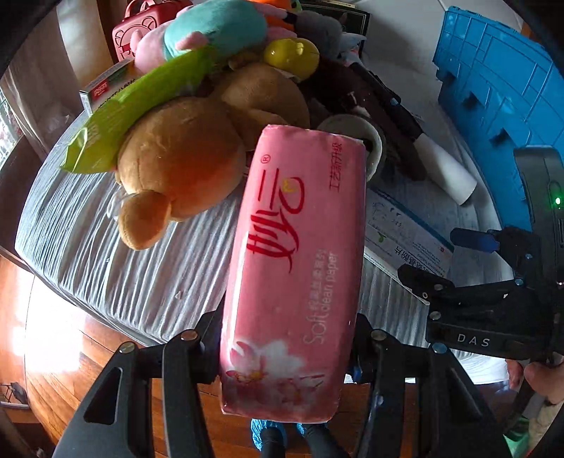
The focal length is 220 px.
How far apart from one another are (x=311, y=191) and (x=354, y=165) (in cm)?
2.3

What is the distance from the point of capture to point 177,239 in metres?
0.191

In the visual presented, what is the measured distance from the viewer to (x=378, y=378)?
5.5 centimetres

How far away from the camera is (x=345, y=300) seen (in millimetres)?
74

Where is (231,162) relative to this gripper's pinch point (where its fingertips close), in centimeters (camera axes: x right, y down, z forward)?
(-3.5, -8.8, 1.5)

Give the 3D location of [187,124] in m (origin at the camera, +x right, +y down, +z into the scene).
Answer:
(-0.063, -0.076, 0.121)

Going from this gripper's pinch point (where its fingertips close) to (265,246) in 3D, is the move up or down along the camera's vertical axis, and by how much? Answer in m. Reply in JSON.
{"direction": "up", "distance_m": 0.032}

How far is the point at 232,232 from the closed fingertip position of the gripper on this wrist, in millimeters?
88

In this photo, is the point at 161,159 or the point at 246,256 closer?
the point at 246,256

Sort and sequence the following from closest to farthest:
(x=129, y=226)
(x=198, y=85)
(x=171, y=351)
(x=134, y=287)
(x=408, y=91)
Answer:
(x=171, y=351)
(x=129, y=226)
(x=198, y=85)
(x=134, y=287)
(x=408, y=91)

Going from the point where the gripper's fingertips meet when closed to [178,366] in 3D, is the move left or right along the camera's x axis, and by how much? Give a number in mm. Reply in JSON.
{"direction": "left", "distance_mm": 36}

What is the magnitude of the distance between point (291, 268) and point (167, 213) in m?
0.098

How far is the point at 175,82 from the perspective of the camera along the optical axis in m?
0.121

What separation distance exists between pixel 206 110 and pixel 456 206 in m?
0.300

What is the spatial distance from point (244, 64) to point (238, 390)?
22.4 centimetres

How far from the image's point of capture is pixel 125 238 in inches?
4.30

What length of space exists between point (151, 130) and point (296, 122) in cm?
11.5

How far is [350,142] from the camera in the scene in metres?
0.084

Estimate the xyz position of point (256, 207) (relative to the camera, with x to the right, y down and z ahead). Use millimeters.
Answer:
(-9, -11, 78)

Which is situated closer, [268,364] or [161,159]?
[268,364]

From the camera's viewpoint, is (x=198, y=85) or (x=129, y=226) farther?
(x=198, y=85)

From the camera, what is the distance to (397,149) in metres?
0.177

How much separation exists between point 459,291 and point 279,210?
0.376 feet

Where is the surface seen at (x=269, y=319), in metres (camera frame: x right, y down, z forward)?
(-0.004, 0.028, 0.071)

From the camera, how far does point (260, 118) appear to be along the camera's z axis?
144mm

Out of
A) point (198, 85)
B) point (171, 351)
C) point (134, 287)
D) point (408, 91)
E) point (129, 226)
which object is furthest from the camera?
point (408, 91)

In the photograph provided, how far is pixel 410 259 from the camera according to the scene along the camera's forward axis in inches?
6.36
